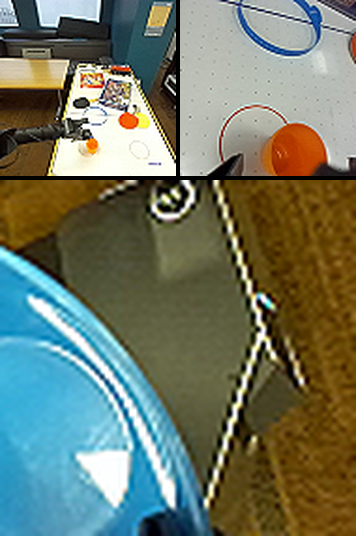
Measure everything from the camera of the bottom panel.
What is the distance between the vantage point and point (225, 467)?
1.543 ft

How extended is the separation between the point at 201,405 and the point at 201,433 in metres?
0.030

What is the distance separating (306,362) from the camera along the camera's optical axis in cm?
75.2

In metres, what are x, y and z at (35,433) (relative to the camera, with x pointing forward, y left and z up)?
(0.177, 0.060, -0.033)

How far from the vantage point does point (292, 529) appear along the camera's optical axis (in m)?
0.768

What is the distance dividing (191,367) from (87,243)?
213 mm

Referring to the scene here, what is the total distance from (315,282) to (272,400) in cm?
31.1

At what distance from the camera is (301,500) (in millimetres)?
763

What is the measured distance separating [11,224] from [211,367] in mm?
673

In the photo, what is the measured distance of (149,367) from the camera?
49.7 centimetres

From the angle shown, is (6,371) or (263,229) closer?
(6,371)

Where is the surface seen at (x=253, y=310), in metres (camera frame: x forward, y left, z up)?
(0.467, -0.077, 0.050)

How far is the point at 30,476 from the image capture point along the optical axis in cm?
17.8

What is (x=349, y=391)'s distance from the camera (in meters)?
0.737

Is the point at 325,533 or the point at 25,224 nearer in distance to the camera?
the point at 325,533

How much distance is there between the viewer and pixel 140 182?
534mm

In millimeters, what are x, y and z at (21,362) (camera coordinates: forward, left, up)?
(173, 66, -2)

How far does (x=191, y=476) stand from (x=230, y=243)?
1.312 ft

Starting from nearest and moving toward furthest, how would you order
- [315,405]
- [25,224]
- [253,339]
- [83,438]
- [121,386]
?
[121,386] → [83,438] → [253,339] → [315,405] → [25,224]

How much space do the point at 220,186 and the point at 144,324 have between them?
0.181 m

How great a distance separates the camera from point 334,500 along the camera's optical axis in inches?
29.50

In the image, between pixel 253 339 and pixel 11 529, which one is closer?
pixel 11 529

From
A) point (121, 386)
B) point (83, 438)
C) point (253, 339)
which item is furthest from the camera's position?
point (253, 339)
